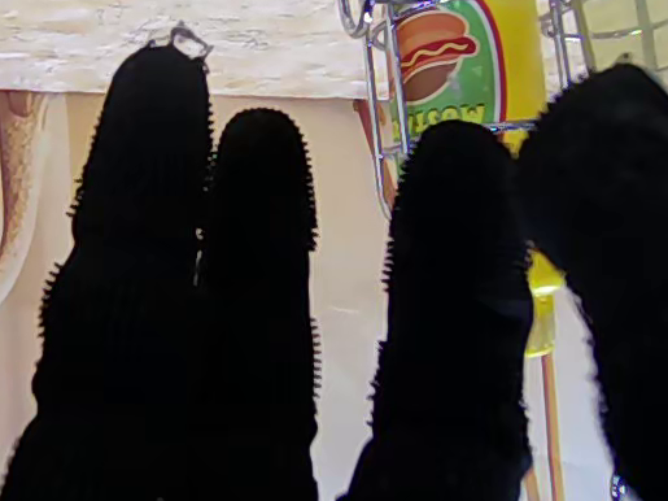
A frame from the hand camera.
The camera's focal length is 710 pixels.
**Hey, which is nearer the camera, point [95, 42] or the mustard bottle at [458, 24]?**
It looks like the mustard bottle at [458, 24] is nearer.

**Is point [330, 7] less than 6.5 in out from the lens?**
No.

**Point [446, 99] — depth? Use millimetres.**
212 mm or so.

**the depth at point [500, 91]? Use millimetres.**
It's roughly 209 mm from the lens.

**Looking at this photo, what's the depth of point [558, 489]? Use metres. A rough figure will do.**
Somewhere near 0.58 m.

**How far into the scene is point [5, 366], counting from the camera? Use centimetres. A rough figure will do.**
I'd say 34 cm.

